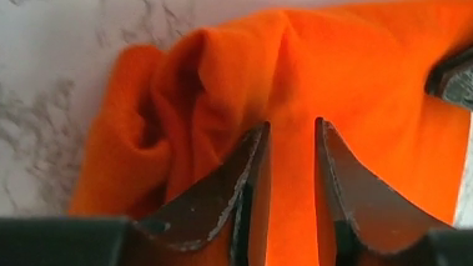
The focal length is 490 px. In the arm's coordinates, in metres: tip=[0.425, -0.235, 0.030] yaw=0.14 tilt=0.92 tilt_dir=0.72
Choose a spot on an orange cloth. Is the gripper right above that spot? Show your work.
Orange cloth: at (351, 64)
Going straight down, the gripper lands at: (245, 111)
Error right in the image ≈ 0.039 m
Error up in the image ≈ 0.008 m
Image right, in the arm's axes = (cos(yaw), sin(yaw)) = (cos(0.14), sin(0.14)) = (0.990, 0.140)
Image up, in the arm's axes = (-sin(yaw), cos(yaw)) = (-0.140, 0.990)
Move = error right * image right + error up * image up = 0.039 * (0.990, 0.140) + 0.008 * (-0.140, 0.990) = (0.037, 0.013) m
New position = tip + move = (0.425, -0.235) + (0.037, 0.013) = (0.462, -0.222) m
Length of the move = sqrt(0.037^2 + 0.013^2) = 0.039 m
Lined up (within 0.02 m)? 0.039 >= 0.02, so no
